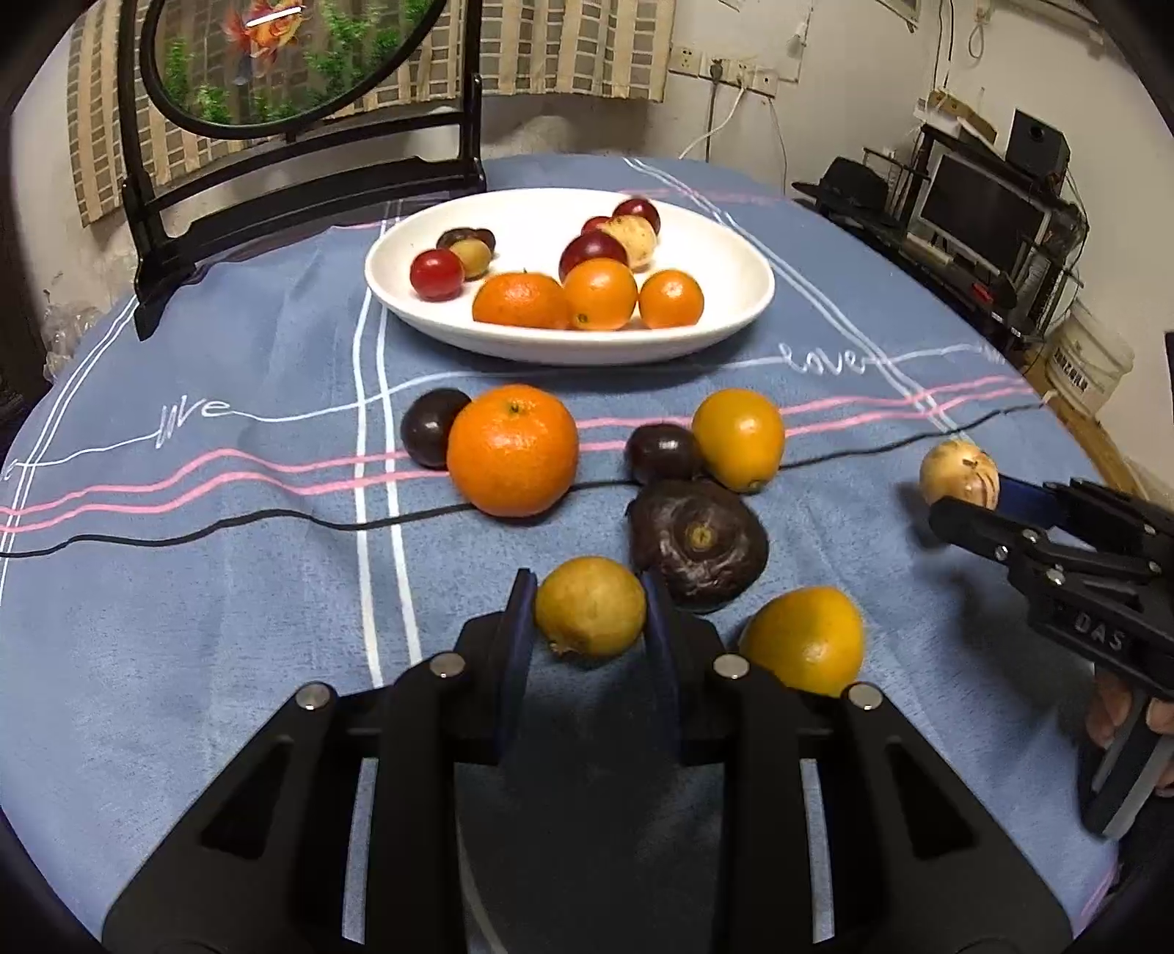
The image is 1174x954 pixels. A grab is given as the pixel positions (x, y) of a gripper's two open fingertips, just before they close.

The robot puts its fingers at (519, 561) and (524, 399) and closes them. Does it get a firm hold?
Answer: Yes

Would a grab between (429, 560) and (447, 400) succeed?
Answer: No

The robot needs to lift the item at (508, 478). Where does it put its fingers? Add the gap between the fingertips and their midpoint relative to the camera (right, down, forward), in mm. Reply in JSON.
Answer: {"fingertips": [[421, 476], [605, 464]], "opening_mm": 66, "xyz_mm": [-26, 2, 158]}

